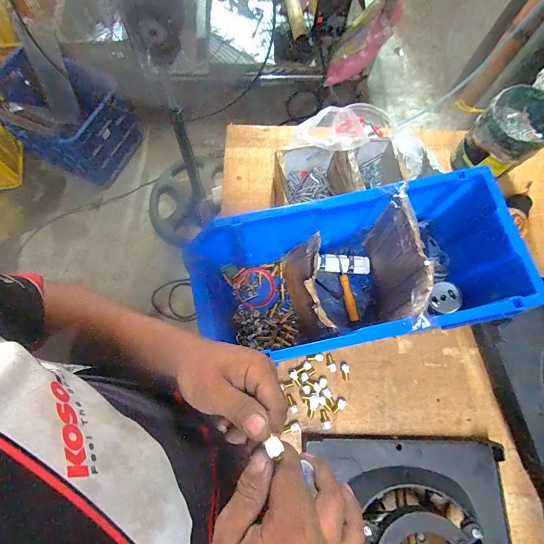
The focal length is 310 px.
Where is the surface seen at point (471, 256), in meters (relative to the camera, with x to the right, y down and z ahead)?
(0.303, -0.022, 0.496)

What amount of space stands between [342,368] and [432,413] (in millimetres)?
166

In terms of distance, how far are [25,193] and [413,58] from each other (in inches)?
84.93

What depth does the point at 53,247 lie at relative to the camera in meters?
1.489

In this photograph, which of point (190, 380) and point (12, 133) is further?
point (12, 133)

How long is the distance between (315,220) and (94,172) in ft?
4.897

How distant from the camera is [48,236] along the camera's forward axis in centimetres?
148.7

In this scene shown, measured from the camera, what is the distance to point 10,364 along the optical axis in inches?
7.27

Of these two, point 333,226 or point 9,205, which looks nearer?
point 333,226

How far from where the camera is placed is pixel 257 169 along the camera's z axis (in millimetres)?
644

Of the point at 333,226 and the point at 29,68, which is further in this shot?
the point at 29,68

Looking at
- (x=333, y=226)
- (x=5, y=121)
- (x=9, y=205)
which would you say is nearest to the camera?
(x=333, y=226)

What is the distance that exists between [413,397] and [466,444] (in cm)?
9.5

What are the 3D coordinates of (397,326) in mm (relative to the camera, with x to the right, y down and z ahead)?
(152, 68, 388)

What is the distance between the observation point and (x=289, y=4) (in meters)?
1.479

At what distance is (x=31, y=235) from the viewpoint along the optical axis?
1.478 meters

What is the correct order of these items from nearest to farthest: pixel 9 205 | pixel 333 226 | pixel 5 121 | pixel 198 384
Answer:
pixel 198 384, pixel 333 226, pixel 5 121, pixel 9 205

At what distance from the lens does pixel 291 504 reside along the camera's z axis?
8.04 inches

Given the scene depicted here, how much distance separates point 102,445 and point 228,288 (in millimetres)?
368

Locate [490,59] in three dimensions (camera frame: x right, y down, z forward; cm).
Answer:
(88.2, -85.8, 137.1)

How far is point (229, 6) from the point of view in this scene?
1541 mm

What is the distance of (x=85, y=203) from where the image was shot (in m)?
1.518

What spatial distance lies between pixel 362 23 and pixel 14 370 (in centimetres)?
171.5
